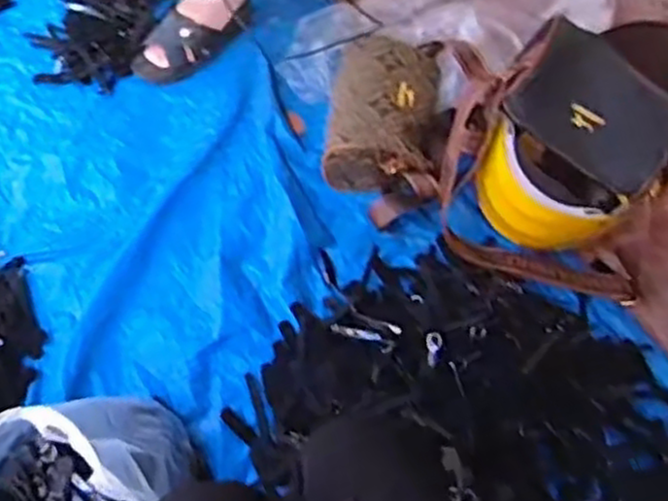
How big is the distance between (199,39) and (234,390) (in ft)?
1.968

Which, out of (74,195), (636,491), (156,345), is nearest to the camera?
(636,491)

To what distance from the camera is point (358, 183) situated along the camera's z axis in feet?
3.709

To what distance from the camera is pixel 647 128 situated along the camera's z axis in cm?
100.2

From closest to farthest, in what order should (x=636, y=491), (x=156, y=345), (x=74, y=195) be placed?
(x=636, y=491) → (x=156, y=345) → (x=74, y=195)

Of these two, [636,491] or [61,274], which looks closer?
[636,491]

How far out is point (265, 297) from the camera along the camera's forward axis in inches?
42.18

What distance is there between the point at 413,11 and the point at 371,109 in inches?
12.55

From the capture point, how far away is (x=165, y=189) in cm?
116.5

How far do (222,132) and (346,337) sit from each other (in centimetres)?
40.8

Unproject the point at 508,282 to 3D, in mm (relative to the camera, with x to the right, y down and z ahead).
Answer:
(244, 44, 1073)

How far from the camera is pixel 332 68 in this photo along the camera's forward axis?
1241 millimetres

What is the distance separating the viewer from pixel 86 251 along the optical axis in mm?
1106

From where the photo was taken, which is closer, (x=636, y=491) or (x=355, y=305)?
(x=636, y=491)

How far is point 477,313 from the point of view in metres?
1.029

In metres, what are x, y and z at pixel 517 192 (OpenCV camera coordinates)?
(0.238, -0.075, 0.992)

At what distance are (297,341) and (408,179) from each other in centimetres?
28.1

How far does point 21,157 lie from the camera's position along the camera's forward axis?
3.948 feet

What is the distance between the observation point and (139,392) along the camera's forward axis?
100.4 cm

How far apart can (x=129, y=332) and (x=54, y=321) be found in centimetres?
10.6

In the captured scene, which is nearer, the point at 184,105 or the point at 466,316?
the point at 466,316

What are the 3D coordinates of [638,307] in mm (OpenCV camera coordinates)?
(433, 81, 1094)

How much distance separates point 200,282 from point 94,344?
16.6cm
